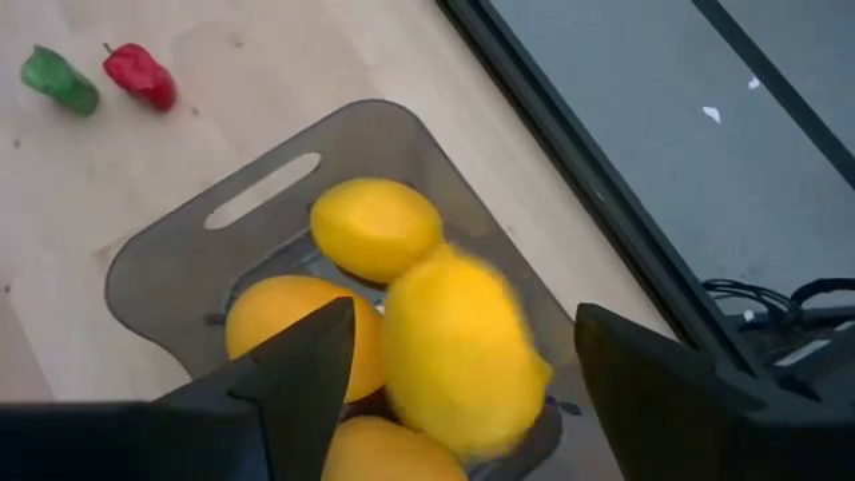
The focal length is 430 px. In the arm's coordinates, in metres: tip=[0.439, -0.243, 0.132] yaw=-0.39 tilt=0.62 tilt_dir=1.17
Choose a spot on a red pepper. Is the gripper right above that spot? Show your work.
Red pepper: pixel (138, 74)
Going straight down, the gripper lands at: (457, 330)
Gap right in the image ≈ -0.172 m
Gap up in the image ≈ 0.141 m
Image right, in the arm's axes = (cos(yaw), sin(yaw)) = (cos(-0.39), sin(-0.39)) = (0.925, -0.380)
Image up, in the arm's axes = (-sin(yaw), cos(yaw)) = (0.380, 0.925)
Move = gap right × image right + gap up × image up = -0.172 × (0.925, -0.380) + 0.141 × (0.380, 0.925) = (-0.106, 0.196) m
Target = tip + move = (0.439, -0.243) + (-0.106, 0.196) = (0.333, -0.047) m
Distance to move = √((-0.106)² + 0.196²) = 0.223 m
Lined up (within 0.02 m)? 0.223 ≥ 0.02, so no
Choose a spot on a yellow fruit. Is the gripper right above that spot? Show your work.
Yellow fruit: pixel (376, 222)
Going straight down, the gripper lands at: (457, 330)
Gap right in the image ≈ -0.034 m
Gap up in the image ≈ 0.049 m
Image right, in the arm's axes = (cos(yaw), sin(yaw)) = (cos(-0.39), sin(-0.39)) = (0.925, -0.380)
Image up, in the arm's axes = (-sin(yaw), cos(yaw)) = (0.380, 0.925)
Move = gap right × image right + gap up × image up = -0.034 × (0.925, -0.380) + 0.049 × (0.380, 0.925) = (-0.013, 0.058) m
Target = tip + move = (0.439, -0.243) + (-0.013, 0.058) = (0.426, -0.185) m
Distance to move = √((-0.013)² + 0.058²) = 0.059 m
Lined up (within 0.02 m)? 0.059 ≥ 0.02, so no
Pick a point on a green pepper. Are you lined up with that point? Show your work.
Green pepper: pixel (51, 78)
Going straight down, the gripper lands at: (457, 330)
Gap right in the image ≈ -0.216 m
Gap up in the image ≈ 0.136 m
Image right, in the arm's axes = (cos(yaw), sin(yaw)) = (cos(-0.39), sin(-0.39)) = (0.925, -0.380)
Image up, in the arm's axes = (-sin(yaw), cos(yaw)) = (0.380, 0.925)
Move = gap right × image right + gap up × image up = -0.216 × (0.925, -0.380) + 0.136 × (0.380, 0.925) = (-0.148, 0.208) m
Target = tip + move = (0.439, -0.243) + (-0.148, 0.208) = (0.291, -0.035) m
Distance to move = √((-0.148)² + 0.208²) = 0.255 m
Lined up (within 0.02 m)? 0.255 ≥ 0.02, so no
